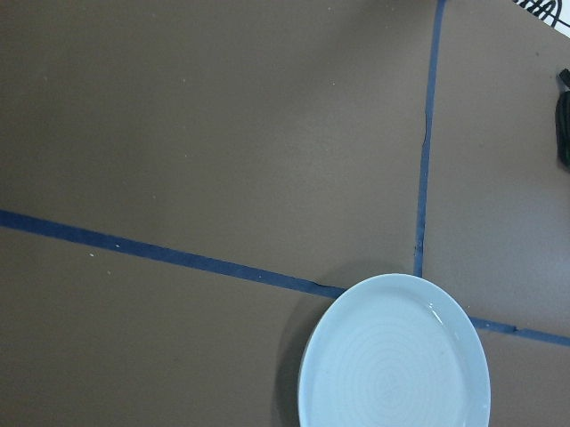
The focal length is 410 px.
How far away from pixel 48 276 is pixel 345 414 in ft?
0.776

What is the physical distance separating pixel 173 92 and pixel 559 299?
18.00 inches

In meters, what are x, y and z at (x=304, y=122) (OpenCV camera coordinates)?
(0.017, -0.081, 0.360)

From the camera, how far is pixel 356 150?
14.90 inches

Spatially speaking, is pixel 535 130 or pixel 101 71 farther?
pixel 535 130

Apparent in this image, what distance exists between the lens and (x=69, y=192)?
0.908 feet

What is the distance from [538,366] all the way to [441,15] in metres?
0.390

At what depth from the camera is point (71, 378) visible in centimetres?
25.9

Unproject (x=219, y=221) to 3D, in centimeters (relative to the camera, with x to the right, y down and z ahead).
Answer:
(-5.0, 0.5, 31.5)

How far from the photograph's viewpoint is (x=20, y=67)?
27.7 centimetres

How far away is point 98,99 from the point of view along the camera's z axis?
29.4 cm

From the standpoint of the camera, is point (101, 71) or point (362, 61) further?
point (362, 61)

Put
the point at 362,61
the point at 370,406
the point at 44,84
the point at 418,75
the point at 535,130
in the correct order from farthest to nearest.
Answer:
the point at 535,130 → the point at 418,75 → the point at 362,61 → the point at 370,406 → the point at 44,84

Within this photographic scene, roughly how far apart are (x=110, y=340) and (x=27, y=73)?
188mm

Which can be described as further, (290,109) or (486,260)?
(486,260)

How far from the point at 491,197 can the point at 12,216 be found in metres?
0.432

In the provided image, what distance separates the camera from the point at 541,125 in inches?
19.55

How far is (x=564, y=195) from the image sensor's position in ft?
1.617

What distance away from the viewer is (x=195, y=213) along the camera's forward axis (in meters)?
0.308

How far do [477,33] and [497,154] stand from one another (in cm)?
14.5

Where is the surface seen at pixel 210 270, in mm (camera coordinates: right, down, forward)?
(-55, 41, 305)

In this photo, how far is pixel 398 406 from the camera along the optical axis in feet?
1.124

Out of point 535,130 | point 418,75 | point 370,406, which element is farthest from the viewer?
point 535,130
